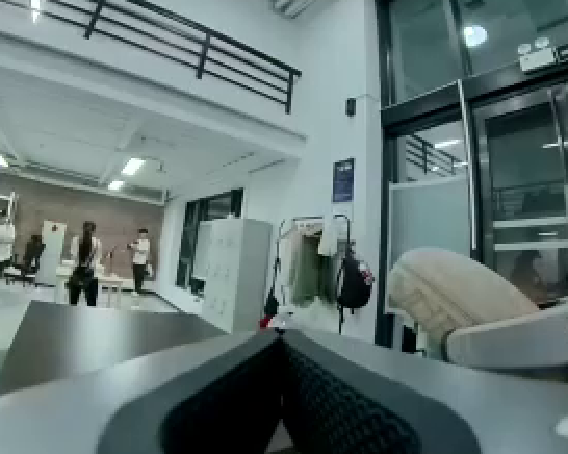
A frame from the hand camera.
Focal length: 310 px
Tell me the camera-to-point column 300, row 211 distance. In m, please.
3.78
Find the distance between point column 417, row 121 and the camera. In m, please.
3.00
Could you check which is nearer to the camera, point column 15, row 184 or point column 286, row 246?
point column 286, row 246
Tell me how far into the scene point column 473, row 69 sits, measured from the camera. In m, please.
2.62
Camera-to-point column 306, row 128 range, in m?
3.88
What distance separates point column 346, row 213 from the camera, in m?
3.18
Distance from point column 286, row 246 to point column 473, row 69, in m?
2.63
